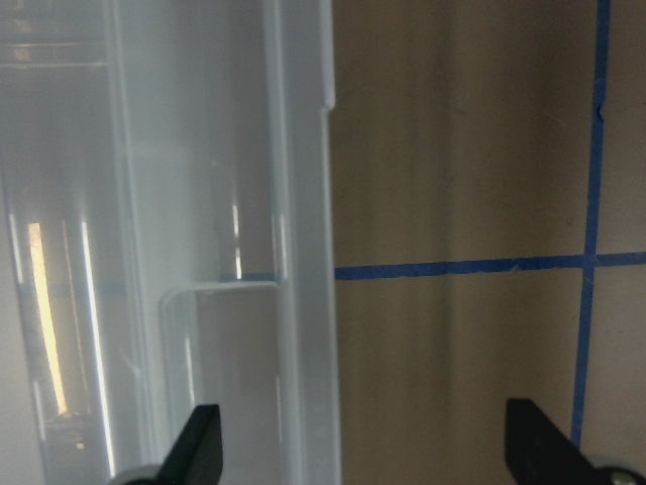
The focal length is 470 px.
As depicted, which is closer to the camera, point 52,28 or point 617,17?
point 52,28

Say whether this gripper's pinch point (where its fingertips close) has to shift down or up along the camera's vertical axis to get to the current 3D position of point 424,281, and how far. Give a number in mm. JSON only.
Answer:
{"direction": "up", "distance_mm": 30}

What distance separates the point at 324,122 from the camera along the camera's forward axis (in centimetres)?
32.2

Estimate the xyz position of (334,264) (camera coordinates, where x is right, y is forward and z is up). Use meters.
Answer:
(0.008, 0.343, -0.015)

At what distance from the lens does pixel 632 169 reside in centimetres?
35.7

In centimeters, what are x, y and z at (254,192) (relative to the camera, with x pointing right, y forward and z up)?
(-4.8, 32.5, 3.6)

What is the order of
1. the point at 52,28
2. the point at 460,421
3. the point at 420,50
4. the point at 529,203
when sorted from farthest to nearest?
the point at 460,421, the point at 529,203, the point at 420,50, the point at 52,28

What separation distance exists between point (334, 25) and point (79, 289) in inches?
9.66

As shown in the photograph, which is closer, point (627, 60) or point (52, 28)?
point (52, 28)

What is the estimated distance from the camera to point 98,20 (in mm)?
283

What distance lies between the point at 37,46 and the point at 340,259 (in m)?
0.234

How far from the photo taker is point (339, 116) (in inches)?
12.71

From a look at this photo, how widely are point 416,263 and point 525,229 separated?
88 millimetres

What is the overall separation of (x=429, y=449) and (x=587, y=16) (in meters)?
0.347

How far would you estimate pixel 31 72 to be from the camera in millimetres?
284

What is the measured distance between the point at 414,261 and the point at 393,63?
0.141m

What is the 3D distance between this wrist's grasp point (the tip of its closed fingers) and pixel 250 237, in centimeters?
19.3

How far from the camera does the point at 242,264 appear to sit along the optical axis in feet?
1.095

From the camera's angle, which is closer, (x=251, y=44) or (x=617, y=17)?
(x=251, y=44)

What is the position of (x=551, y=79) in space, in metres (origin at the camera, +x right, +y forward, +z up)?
(0.163, 0.336, 0.118)

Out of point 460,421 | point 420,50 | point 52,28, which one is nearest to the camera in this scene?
point 52,28

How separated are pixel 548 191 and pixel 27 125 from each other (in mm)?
360

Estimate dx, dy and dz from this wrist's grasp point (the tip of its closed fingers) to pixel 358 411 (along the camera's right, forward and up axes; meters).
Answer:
(0.015, 0.207, -0.073)

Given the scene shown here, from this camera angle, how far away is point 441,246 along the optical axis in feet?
1.148

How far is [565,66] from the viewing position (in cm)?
33.6

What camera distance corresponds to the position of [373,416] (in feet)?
1.212

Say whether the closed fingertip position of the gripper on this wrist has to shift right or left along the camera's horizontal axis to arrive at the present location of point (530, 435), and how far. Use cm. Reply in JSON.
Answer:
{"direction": "right", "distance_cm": 4.4}
